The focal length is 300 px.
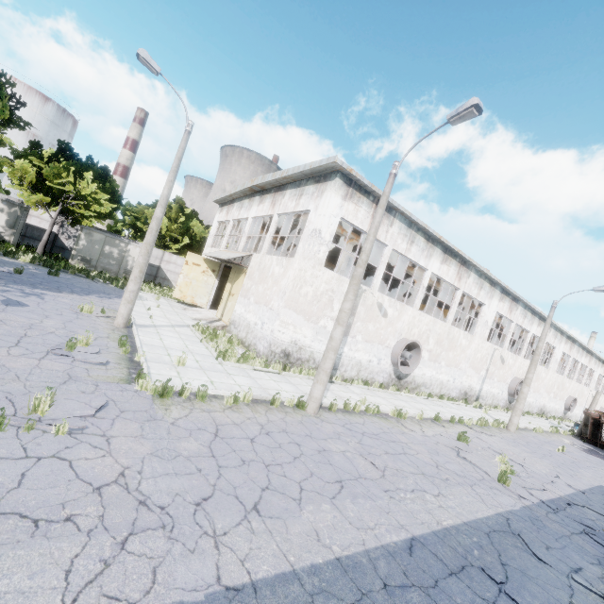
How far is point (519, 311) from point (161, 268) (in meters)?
35.0

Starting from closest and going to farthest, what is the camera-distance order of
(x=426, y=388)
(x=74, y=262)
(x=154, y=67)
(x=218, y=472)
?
1. (x=218, y=472)
2. (x=154, y=67)
3. (x=426, y=388)
4. (x=74, y=262)

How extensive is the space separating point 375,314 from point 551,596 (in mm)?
12807

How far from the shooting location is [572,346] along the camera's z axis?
36344 millimetres

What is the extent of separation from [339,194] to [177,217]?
22233 mm

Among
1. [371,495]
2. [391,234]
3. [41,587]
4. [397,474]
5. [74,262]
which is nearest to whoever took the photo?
[41,587]

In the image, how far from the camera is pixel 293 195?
56.5ft

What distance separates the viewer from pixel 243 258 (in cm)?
2066

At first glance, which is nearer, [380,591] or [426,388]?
[380,591]

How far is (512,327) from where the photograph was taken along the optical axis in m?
27.0

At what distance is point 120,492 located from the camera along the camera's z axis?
4344 millimetres

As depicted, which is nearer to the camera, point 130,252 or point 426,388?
point 426,388

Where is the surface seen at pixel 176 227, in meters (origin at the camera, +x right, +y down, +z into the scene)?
(-13.69, -8.11, 33.06)

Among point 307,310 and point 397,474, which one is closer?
point 397,474

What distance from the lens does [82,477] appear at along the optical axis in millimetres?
4375

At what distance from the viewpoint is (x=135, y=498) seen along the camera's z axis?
4320mm

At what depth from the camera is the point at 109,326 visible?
39.5ft

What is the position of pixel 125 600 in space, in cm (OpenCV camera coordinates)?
(-178, 303, 306)

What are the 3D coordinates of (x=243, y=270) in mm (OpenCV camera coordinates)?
(-3934, -2108, 20141)

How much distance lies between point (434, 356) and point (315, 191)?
1410cm

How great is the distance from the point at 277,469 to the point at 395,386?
48.6 ft

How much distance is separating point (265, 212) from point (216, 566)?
60.9ft

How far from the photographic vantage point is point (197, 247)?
116ft
